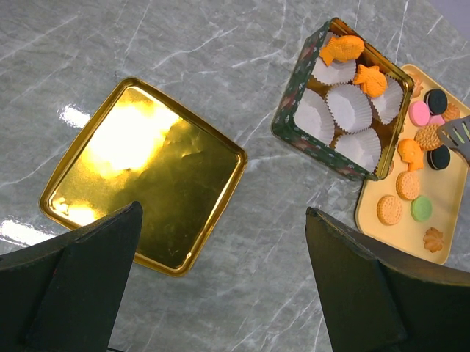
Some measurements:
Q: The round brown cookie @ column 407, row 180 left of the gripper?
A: No
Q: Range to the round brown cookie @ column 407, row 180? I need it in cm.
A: 47.0 centimeters
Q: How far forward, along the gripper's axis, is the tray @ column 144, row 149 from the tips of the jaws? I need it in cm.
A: 15.3 centimeters
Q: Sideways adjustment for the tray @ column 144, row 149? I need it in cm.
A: Left 9.9 centimeters
